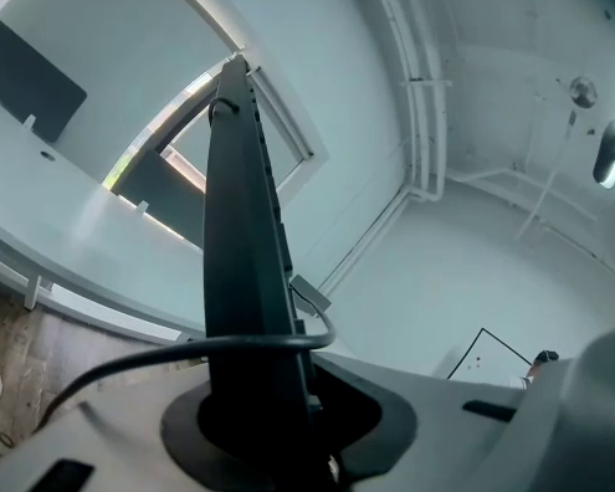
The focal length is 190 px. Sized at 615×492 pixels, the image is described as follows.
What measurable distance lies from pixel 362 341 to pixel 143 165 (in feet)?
7.286

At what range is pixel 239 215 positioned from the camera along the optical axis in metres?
0.081

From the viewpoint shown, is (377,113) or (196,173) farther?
(377,113)

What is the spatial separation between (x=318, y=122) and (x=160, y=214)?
1.038 metres

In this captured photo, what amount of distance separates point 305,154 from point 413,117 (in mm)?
1122

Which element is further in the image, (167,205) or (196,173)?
(196,173)

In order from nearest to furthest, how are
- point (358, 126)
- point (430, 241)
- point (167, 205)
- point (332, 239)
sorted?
point (167, 205), point (358, 126), point (332, 239), point (430, 241)

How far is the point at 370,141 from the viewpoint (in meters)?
1.487

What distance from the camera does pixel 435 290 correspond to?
179.2 centimetres

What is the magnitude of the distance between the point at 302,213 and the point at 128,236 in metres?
1.060

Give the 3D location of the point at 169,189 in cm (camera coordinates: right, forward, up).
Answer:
(-58.2, 66.9, 25.7)

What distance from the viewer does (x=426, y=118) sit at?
4.626 ft

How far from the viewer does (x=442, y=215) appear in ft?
6.965

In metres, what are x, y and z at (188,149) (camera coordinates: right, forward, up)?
(-0.628, 0.847, 0.542)

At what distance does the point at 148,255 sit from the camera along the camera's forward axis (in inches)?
17.41

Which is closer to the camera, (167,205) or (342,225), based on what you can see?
(167,205)

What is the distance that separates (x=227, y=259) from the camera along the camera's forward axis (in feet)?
0.241

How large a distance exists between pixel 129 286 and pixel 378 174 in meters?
1.987

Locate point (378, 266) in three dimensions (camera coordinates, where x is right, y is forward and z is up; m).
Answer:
(0.831, 2.152, -0.231)

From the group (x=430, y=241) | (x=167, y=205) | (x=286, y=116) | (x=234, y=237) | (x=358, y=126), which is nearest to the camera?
(x=234, y=237)

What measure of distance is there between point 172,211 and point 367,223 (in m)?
1.818

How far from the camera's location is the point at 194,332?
1.299ft

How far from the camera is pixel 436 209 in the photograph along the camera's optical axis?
2190 mm
